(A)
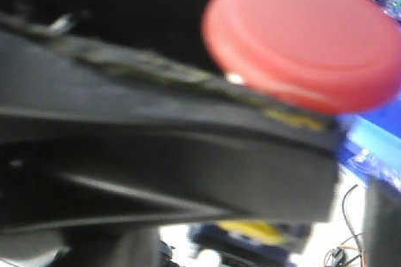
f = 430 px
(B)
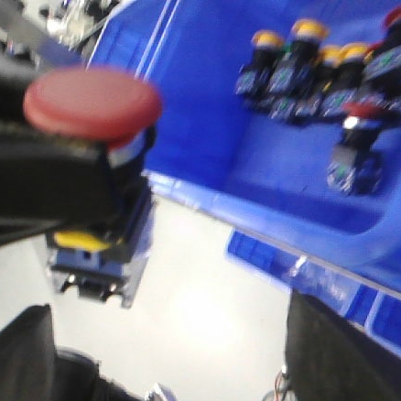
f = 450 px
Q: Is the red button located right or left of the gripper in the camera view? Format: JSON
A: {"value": "left"}
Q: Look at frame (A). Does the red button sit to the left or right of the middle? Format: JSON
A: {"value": "right"}
